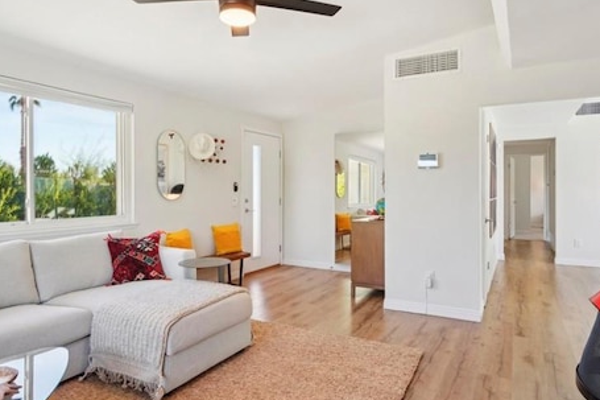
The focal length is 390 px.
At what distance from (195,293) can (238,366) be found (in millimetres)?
569

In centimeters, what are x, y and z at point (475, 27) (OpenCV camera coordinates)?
(155, -153, 343)

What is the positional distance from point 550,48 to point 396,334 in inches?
97.1

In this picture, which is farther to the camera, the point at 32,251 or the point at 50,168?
the point at 50,168

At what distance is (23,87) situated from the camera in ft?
10.5

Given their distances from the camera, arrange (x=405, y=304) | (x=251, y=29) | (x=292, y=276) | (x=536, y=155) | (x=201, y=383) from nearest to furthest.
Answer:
(x=201, y=383)
(x=251, y=29)
(x=405, y=304)
(x=292, y=276)
(x=536, y=155)

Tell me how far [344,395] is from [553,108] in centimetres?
433

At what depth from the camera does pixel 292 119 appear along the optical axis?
6.12 m

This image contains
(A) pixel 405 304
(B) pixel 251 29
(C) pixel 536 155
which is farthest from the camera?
(C) pixel 536 155

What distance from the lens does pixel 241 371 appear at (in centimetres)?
262

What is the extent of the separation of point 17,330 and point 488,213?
14.3 feet

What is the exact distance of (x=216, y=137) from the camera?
5061 millimetres

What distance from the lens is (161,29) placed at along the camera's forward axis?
3.09 m

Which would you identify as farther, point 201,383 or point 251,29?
point 251,29

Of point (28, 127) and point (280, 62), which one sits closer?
point (28, 127)

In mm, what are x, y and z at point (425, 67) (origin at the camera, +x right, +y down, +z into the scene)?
(1225, -1291, 3796)

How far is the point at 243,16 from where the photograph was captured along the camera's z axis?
2146 millimetres

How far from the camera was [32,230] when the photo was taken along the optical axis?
329 centimetres

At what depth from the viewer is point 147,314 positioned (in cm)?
238

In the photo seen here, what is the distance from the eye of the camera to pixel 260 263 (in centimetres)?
581

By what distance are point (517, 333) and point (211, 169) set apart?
373 cm

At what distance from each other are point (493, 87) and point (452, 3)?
0.90m

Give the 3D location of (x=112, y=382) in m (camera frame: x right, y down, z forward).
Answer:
(-1.17, 1.13, 2.48)
